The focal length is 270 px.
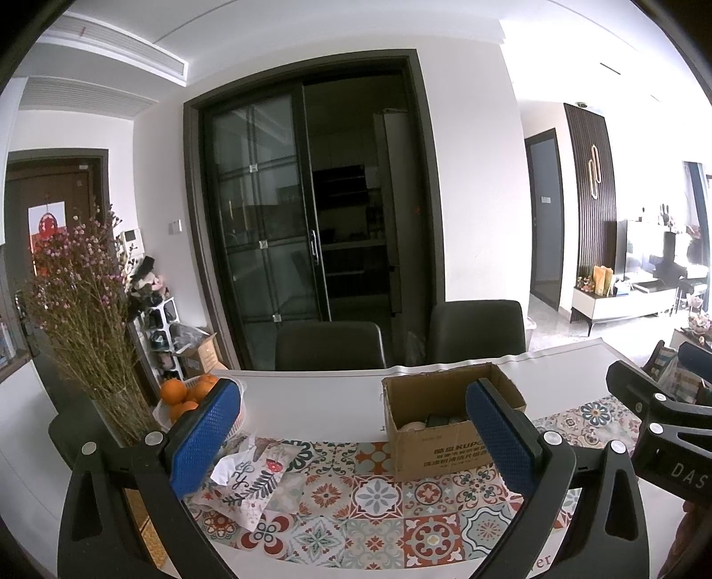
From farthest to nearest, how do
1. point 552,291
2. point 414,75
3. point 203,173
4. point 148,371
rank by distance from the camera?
point 552,291 > point 148,371 > point 203,173 > point 414,75

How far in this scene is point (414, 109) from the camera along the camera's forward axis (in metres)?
1.296

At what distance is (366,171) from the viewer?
2861 millimetres

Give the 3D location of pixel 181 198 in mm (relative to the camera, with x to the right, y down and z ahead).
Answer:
(-1160, -705, 1496)

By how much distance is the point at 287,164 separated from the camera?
4.922 ft

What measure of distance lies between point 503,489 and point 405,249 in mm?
1523

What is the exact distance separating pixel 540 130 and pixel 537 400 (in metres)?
3.272

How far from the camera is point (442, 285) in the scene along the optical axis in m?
1.547

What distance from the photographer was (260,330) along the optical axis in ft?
6.252

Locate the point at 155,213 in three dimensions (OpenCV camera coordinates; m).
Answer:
(-1.442, -0.651, 1.536)

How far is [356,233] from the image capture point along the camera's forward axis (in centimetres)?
317.5

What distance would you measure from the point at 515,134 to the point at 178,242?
2.309 metres

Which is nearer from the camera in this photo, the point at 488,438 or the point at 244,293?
the point at 488,438

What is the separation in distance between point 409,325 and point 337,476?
148.1 centimetres

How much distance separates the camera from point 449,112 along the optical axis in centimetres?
120.8

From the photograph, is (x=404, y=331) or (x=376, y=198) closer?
(x=404, y=331)

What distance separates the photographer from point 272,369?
79.21 inches
